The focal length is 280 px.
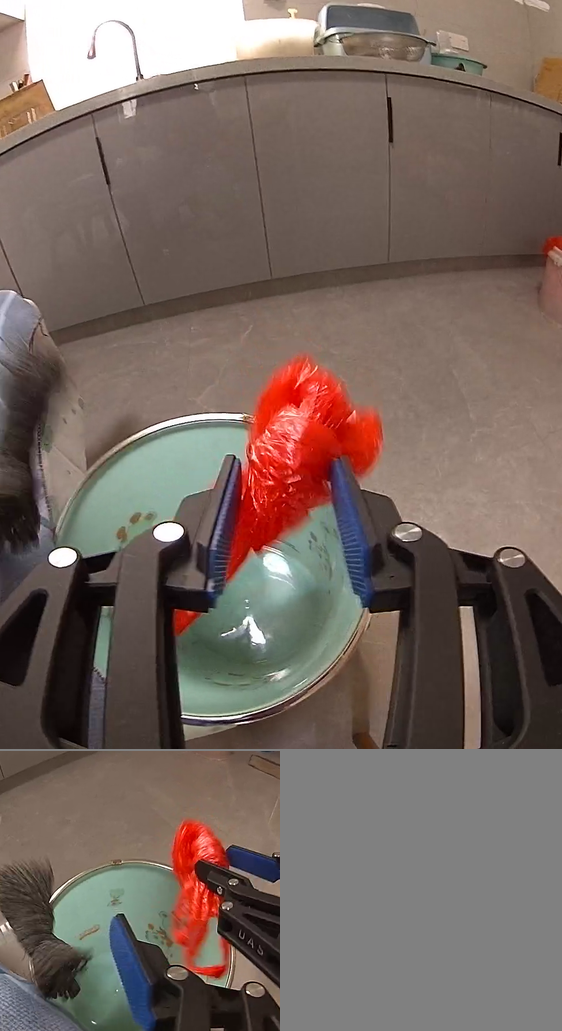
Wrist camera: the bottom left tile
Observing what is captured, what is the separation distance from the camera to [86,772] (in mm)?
1135

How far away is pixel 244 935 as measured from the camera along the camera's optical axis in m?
0.133

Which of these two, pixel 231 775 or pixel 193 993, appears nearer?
pixel 193 993

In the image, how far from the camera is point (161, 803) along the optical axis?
1.035 metres

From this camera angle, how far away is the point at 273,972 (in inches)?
4.55

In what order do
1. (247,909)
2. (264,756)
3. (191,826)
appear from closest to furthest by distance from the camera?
(247,909) → (191,826) → (264,756)

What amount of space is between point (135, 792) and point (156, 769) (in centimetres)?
21.6

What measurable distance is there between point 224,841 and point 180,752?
0.638 m

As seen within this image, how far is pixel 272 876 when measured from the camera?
7.79 inches

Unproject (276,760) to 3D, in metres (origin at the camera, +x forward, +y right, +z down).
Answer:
(1.337, 0.842, -0.673)

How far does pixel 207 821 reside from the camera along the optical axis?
0.997 meters

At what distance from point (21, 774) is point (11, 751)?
0.124 m

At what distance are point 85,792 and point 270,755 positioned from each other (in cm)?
112.9

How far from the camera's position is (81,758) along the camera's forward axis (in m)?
1.201

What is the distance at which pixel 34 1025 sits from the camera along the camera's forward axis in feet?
0.450

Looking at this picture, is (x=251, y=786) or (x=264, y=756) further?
(x=264, y=756)

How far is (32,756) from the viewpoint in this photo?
997mm

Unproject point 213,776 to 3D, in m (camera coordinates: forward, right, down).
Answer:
(1.178, 0.368, -0.495)

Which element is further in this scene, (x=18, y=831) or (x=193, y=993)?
(x=18, y=831)

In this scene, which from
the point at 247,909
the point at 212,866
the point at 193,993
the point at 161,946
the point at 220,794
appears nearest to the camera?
the point at 193,993

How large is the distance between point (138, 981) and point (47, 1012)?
10.1 centimetres

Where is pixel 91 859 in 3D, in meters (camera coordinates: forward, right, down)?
(0.857, -0.152, -0.098)

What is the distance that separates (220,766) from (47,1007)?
1.346 meters
